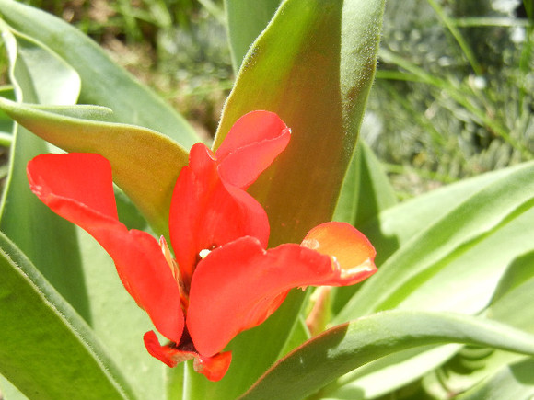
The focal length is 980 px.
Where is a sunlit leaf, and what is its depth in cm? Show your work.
Pixel: (116, 144)
Edge pixels: (4, 100), (173, 187)
Span in pixels = sqrt((173 - 4)^2 + (187 - 100)^2) = 190 px
True span ≈ 4.6 cm
Depth = focal length * true span / span in pixels = 980 * 4.6 / 190 = 23.7 cm
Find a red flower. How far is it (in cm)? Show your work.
Pixel: (204, 244)
Edge pixels: (33, 191), (370, 274)
Span in pixels = sqrt((370 - 33)^2 + (274 - 191)^2) = 347 px
True span ≈ 8.2 cm
Depth = focal length * true span / span in pixels = 980 * 8.2 / 347 = 23.2 cm
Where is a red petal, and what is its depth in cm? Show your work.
Pixel: (101, 222)
Edge pixels: (50, 155), (182, 330)
Span in pixels = sqrt((182 - 50)^2 + (330 - 155)^2) = 219 px
True span ≈ 5.1 cm
Depth = focal length * true span / span in pixels = 980 * 5.1 / 219 = 22.8 cm
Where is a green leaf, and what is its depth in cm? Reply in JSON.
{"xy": [78, 246], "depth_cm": 30.9}
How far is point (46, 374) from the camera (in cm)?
24.4
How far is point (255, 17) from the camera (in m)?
0.293
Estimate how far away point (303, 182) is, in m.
0.270
